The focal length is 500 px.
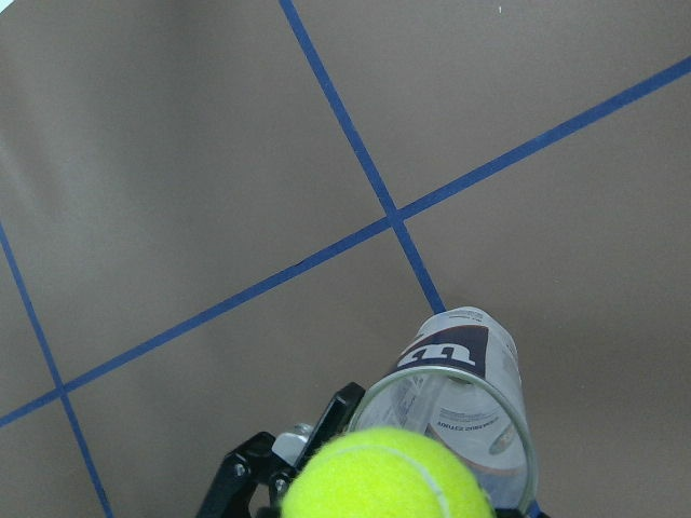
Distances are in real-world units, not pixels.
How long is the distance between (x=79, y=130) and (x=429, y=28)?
14.09 inches

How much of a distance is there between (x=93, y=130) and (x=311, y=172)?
0.241 metres

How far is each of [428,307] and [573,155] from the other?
0.517 feet

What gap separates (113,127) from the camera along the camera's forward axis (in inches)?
19.37

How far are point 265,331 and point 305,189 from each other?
13.3 cm

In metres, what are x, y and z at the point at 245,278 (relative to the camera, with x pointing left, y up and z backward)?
(0.091, -0.020, -0.453)

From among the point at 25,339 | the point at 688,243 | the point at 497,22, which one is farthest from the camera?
the point at 25,339

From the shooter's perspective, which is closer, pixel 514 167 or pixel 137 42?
pixel 514 167

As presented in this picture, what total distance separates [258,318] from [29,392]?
0.292 meters

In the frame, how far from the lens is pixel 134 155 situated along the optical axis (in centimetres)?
48.5

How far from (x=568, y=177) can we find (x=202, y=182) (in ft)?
1.027

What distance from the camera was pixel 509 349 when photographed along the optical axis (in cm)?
30.7

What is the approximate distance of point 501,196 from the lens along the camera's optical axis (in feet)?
1.258

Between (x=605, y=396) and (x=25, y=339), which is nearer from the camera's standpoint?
(x=605, y=396)

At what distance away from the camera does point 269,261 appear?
44.5 centimetres

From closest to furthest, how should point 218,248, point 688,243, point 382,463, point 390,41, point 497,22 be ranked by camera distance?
point 382,463
point 688,243
point 497,22
point 390,41
point 218,248

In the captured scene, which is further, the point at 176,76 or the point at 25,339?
the point at 25,339

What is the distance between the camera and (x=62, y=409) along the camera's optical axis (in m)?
0.524

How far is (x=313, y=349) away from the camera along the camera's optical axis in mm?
435

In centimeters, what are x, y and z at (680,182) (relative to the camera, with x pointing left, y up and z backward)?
(-23.4, 5.2, -34.7)

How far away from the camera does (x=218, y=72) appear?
45.5cm

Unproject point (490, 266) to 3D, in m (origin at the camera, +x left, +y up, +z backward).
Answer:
(-0.113, -0.007, -0.387)

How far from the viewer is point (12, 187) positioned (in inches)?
21.07
